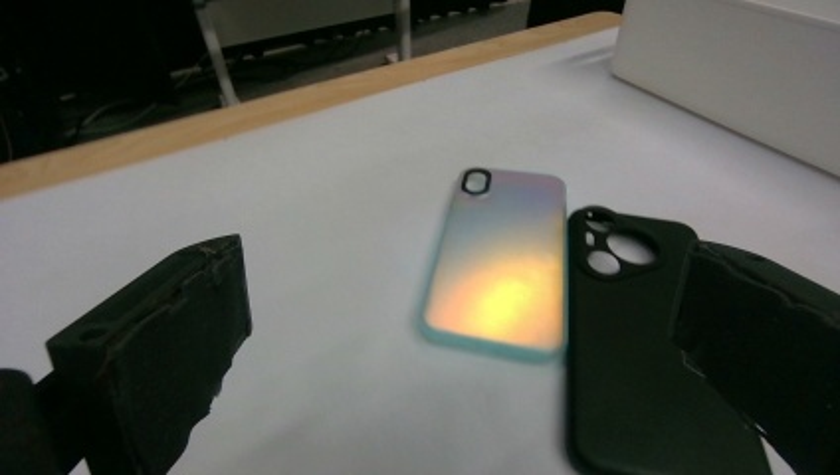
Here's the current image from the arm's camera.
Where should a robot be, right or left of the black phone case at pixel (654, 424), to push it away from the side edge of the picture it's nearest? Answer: right
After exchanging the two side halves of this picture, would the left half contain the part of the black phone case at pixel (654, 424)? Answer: yes
